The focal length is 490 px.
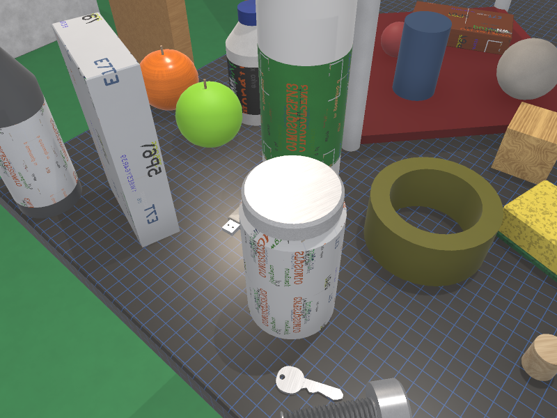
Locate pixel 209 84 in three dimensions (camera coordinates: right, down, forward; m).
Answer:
(-0.070, -0.128, 0.505)

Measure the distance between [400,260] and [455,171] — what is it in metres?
0.100

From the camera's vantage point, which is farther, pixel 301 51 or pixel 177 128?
pixel 177 128

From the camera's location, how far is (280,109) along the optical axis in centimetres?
40.2

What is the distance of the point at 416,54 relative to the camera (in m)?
0.532

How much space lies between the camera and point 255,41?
496 millimetres

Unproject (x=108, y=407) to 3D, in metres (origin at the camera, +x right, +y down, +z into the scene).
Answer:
(-0.444, 0.518, 1.282)

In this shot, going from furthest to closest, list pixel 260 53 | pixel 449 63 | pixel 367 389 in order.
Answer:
pixel 449 63
pixel 260 53
pixel 367 389

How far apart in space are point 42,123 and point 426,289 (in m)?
0.350

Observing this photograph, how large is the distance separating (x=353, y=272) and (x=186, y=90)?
0.251 m

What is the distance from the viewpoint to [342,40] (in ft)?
1.190

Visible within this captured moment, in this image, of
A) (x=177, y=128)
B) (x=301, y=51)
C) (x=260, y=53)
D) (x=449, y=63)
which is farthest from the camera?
(x=449, y=63)

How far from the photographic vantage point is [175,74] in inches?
21.19

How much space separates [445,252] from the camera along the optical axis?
1.238 ft

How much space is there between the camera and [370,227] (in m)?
0.421

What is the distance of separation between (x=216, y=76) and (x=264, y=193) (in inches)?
14.80

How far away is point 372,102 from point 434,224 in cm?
18.2

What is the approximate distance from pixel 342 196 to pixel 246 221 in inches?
2.42

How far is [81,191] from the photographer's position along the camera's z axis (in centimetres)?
49.1

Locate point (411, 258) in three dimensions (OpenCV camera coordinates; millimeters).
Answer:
(107, 40, 393)

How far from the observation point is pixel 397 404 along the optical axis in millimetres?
306

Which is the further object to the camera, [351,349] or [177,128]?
[177,128]

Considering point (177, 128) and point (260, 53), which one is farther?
point (177, 128)
